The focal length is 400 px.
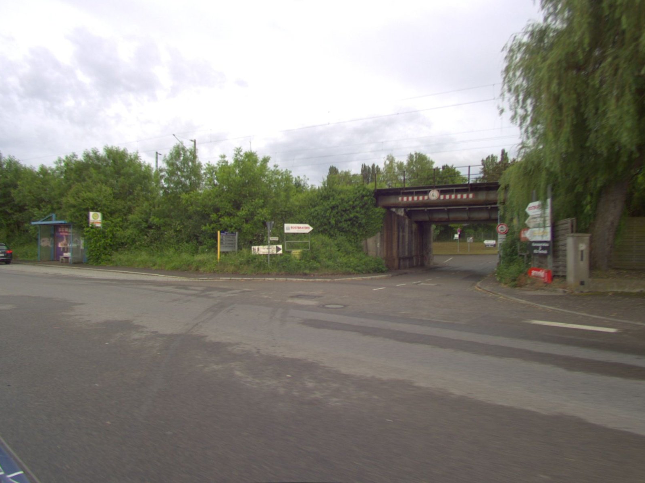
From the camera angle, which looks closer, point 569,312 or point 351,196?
point 569,312

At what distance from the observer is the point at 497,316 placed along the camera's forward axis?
806cm

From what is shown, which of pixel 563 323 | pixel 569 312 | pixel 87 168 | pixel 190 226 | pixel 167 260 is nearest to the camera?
pixel 563 323

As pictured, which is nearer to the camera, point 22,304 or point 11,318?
point 11,318

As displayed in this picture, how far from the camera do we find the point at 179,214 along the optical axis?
23.8 m

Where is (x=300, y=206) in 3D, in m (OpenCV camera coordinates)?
(-1.51, -2.31, 27.02)

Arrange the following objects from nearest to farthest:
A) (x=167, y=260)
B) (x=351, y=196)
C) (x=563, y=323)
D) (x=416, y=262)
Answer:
(x=563, y=323) < (x=167, y=260) < (x=351, y=196) < (x=416, y=262)

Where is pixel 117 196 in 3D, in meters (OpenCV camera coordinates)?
(-14.54, -3.12, 27.82)

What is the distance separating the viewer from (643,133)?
10551 mm

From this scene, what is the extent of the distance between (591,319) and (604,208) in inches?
297

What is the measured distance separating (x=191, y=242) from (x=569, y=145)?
64.6 ft

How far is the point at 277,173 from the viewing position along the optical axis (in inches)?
877

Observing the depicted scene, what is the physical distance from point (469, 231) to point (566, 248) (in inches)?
2300

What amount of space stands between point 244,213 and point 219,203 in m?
2.21

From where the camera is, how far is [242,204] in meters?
23.9

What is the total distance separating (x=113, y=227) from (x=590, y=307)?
25.5 metres

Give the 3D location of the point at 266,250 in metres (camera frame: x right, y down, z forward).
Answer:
(-3.00, 0.44, 21.18)

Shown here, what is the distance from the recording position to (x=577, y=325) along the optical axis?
7.23 m

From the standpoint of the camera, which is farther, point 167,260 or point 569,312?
point 167,260

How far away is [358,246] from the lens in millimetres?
27089

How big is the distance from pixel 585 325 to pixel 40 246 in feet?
109

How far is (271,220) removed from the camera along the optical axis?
932 inches

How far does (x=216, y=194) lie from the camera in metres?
21.4
